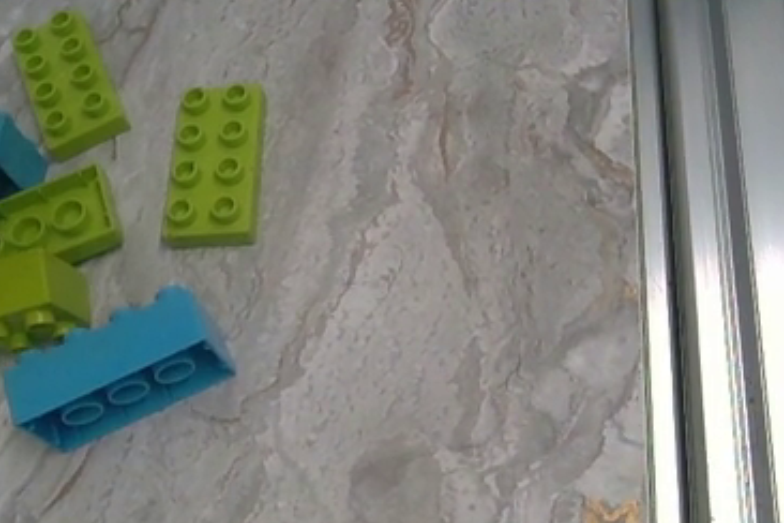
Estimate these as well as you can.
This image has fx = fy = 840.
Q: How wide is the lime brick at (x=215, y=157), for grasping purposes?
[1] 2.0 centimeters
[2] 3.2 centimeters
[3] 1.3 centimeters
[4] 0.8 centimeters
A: 2
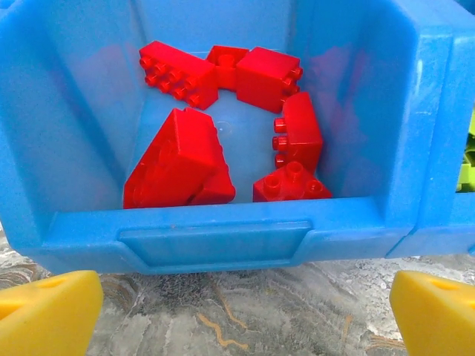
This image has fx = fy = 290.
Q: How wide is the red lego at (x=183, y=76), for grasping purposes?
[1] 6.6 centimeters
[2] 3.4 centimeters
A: 2
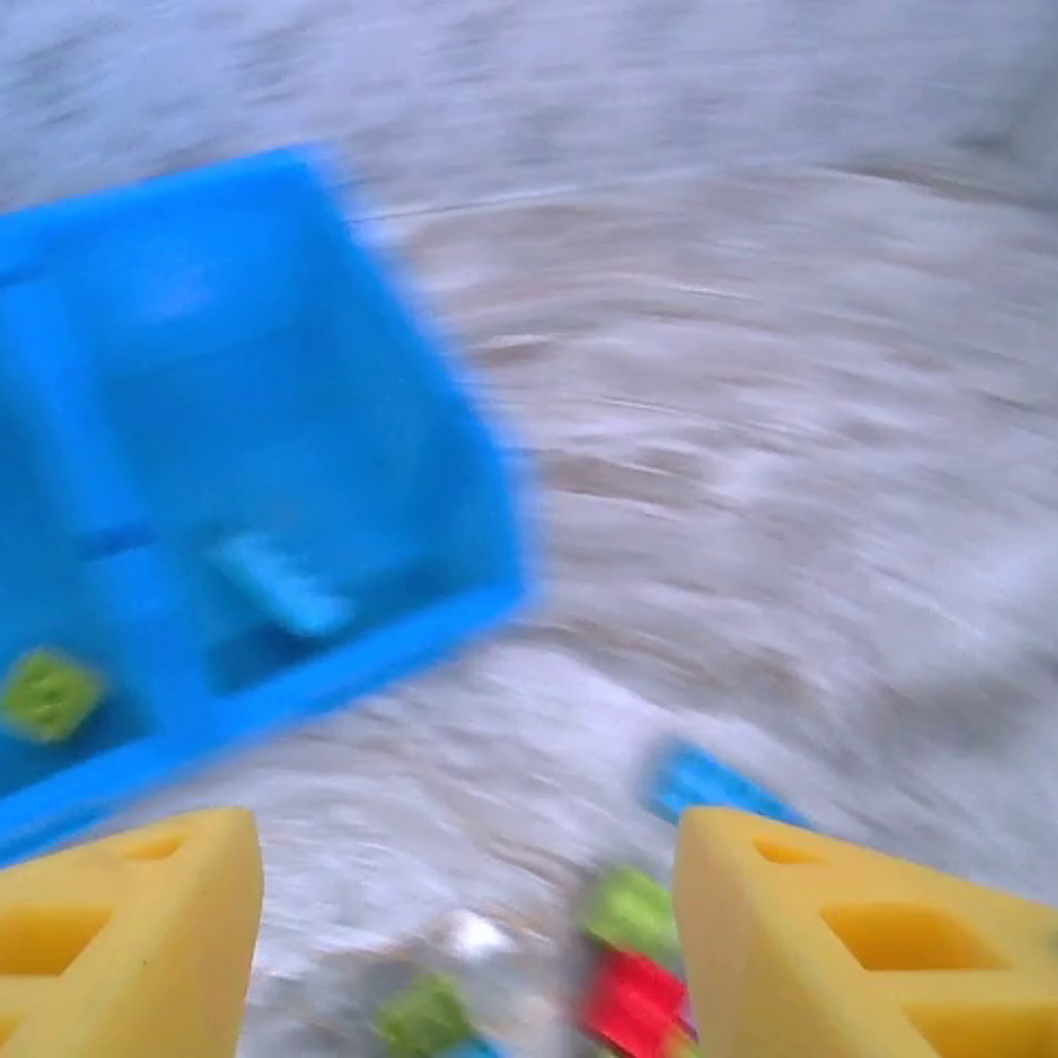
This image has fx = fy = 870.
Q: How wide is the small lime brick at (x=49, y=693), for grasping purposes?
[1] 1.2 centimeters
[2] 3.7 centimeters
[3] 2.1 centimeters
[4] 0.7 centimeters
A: 2
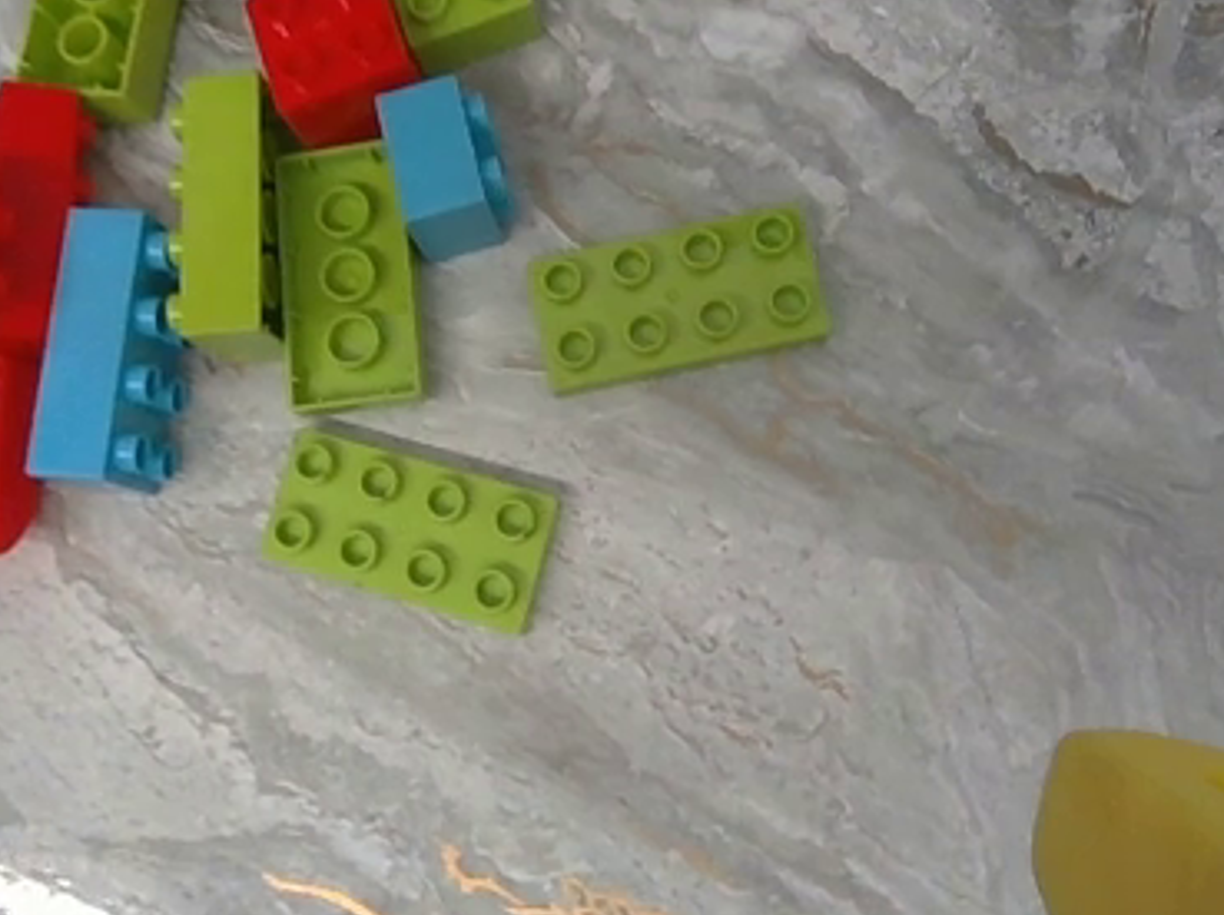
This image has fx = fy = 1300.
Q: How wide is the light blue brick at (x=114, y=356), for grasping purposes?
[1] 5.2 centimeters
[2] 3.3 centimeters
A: 2
